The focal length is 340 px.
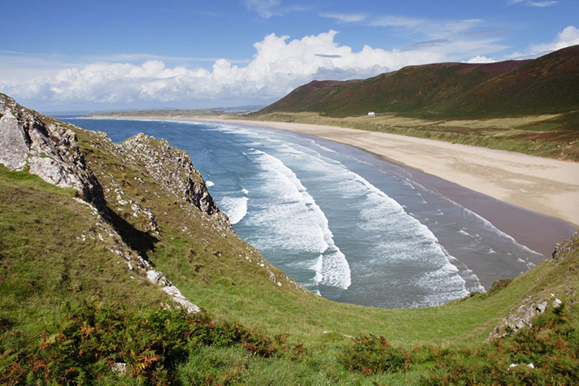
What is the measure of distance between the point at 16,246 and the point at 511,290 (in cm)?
2242

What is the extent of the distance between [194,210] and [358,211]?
79.6 feet

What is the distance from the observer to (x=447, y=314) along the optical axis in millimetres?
18594

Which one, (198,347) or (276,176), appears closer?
(198,347)

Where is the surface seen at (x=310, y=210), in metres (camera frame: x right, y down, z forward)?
(2.55, 2.20, 41.47)

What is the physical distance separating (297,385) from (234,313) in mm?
5719

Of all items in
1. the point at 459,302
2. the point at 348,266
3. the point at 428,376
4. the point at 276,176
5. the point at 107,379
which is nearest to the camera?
the point at 107,379

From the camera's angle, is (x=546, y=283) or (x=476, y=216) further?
(x=476, y=216)

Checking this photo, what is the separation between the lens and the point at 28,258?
8.82 meters

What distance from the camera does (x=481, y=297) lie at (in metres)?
20.2

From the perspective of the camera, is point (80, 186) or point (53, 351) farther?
point (80, 186)

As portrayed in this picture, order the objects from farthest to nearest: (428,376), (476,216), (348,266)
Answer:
(476,216)
(348,266)
(428,376)

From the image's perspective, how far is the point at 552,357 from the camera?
8.03 m

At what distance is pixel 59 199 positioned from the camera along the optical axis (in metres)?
12.3

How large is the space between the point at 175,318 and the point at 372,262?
22.6 metres

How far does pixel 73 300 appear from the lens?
817 centimetres

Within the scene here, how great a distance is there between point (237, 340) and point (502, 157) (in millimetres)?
82534

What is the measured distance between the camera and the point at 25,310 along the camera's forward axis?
726 centimetres

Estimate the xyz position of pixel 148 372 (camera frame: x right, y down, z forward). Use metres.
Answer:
(-2.62, 3.34, 6.26)

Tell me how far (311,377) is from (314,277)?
1862 centimetres

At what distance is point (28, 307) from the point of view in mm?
7414

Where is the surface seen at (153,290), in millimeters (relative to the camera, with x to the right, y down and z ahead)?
(-4101, 2938, 10156)

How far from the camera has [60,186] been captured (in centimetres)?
1345
